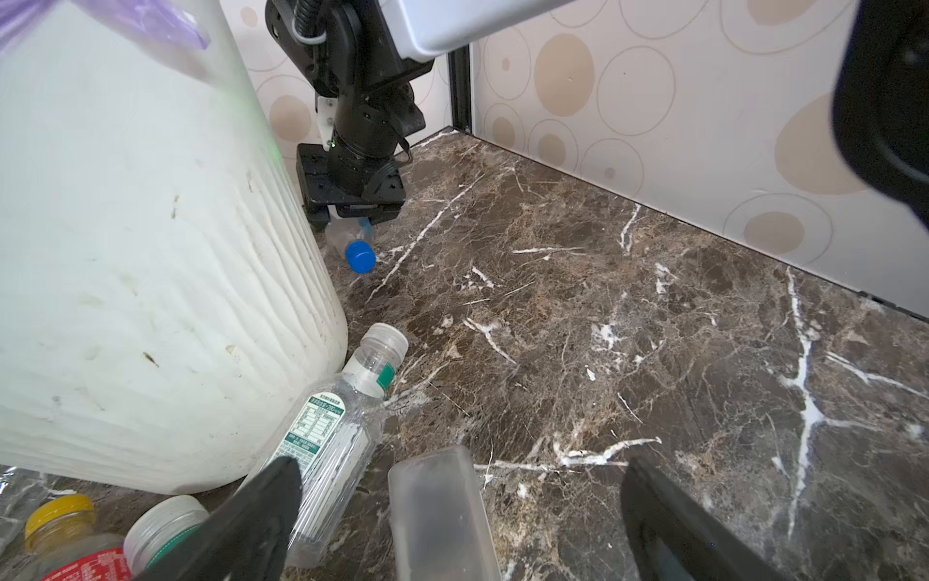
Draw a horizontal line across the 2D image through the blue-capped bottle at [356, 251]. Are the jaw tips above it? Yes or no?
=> no
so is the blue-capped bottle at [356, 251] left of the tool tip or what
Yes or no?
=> yes
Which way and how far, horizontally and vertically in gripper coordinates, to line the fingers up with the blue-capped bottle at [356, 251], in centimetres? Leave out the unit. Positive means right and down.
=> (-11.3, 4.0)
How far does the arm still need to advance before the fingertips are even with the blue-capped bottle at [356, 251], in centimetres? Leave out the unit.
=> 28.7
